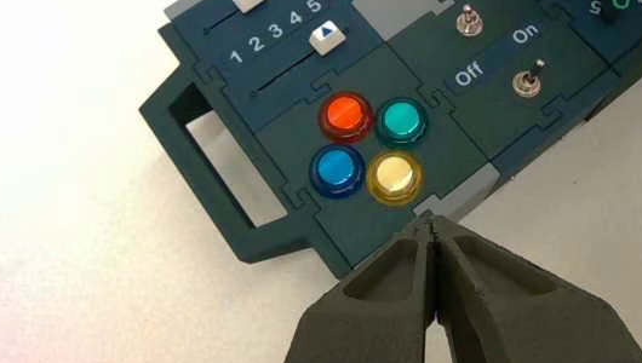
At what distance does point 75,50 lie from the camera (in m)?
0.453

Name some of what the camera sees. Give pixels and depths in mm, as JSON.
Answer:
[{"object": "box", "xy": [368, 61], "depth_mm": 320}]

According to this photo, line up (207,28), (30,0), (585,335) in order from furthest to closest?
(30,0), (207,28), (585,335)

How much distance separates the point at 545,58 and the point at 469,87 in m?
0.052

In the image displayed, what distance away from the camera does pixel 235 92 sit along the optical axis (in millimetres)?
326

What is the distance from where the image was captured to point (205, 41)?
33.9cm

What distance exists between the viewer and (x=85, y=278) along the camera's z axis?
1.324ft

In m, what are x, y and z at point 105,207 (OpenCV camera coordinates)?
(-0.156, 0.018, 0.415)

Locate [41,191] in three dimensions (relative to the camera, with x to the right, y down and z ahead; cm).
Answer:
(-20.6, 0.7, 42.6)

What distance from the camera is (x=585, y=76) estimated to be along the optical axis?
296mm

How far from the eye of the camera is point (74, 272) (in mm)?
406

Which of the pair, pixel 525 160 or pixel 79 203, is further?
pixel 79 203

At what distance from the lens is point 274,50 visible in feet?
1.085

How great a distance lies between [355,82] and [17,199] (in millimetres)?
278

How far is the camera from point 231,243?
0.304 meters

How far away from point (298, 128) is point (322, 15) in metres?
0.078

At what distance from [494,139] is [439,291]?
0.194 meters

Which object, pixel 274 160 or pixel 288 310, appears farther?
pixel 288 310
